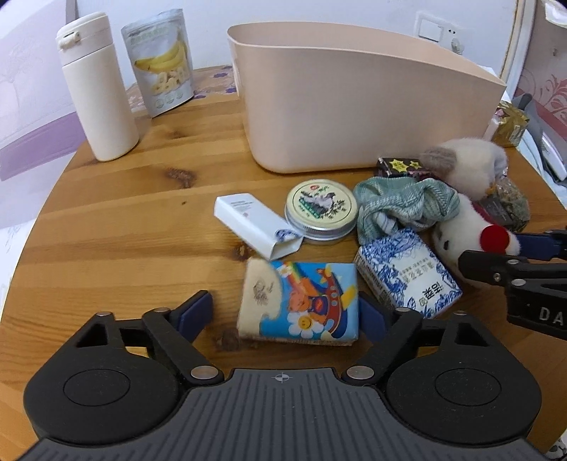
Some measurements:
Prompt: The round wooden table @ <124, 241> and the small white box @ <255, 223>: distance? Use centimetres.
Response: 11.6 centimetres

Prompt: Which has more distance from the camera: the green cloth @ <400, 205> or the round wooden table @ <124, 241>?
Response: the round wooden table

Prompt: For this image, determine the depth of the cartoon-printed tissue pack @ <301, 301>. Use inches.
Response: 5.4 inches

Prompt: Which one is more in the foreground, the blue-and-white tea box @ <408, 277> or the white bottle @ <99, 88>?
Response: the blue-and-white tea box

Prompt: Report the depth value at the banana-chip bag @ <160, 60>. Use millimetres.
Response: 284 millimetres

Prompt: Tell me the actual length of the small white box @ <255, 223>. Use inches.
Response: 2.5 inches

